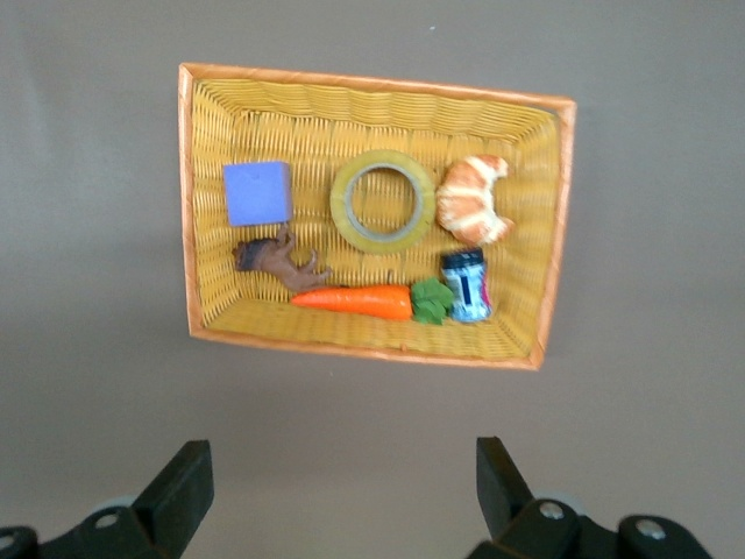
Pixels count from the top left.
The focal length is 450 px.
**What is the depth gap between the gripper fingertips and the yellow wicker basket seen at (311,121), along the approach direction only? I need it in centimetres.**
36.2 cm

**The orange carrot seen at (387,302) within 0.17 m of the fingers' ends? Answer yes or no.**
no

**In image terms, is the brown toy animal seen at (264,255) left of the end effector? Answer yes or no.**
yes

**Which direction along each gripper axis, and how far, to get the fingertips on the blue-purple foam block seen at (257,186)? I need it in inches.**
left by 4.2 in, up by 4.8 in and forward by 12.4 in

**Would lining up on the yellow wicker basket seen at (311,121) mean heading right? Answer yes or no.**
no

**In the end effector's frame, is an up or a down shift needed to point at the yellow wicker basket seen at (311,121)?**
up

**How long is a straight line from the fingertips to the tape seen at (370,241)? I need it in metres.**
0.350 m

